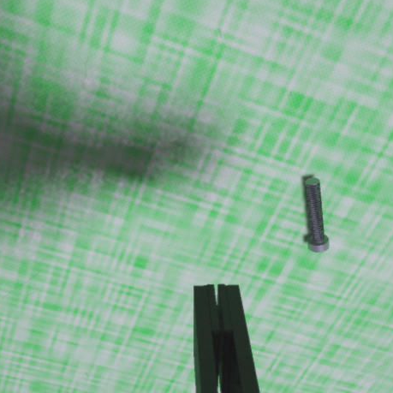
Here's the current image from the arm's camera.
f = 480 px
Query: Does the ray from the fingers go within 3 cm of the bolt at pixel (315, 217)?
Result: no
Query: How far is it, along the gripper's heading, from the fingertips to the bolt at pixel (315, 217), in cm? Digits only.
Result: 8.1
